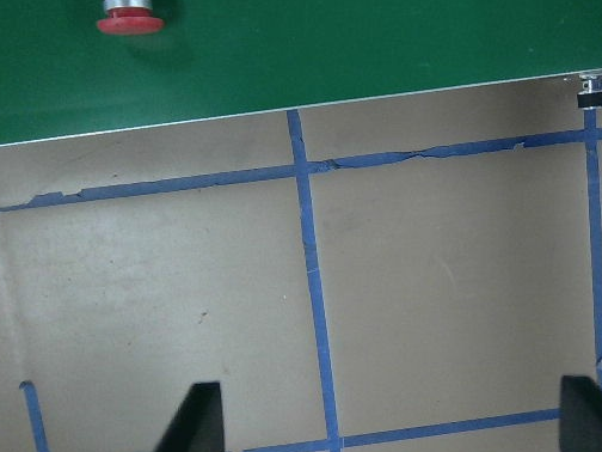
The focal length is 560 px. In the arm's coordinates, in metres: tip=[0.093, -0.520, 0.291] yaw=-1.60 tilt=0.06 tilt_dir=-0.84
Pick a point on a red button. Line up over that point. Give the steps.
Red button: pixel (129, 17)
Where the gripper would land: (347, 235)
Gap right in the image ≈ -0.133 m
Gap up in the image ≈ 0.153 m
Image right, in the arm's axes = (cos(yaw), sin(yaw)) = (cos(-1.60), sin(-1.60)) = (-0.029, -1.000)
Image up, in the arm's axes = (-sin(yaw), cos(yaw)) = (1.000, -0.029)
Move = gap right * image right + gap up * image up = -0.133 * (-0.029, -1.000) + 0.153 * (1.000, -0.029) = (0.157, 0.129) m
New position = tip + move = (0.093, -0.520) + (0.157, 0.129) = (0.250, -0.391) m
Length of the move = sqrt(0.157^2 + 0.129^2) = 0.203 m
Lined up before moving (within 0.02 m)? 0.203 >= 0.02, so no
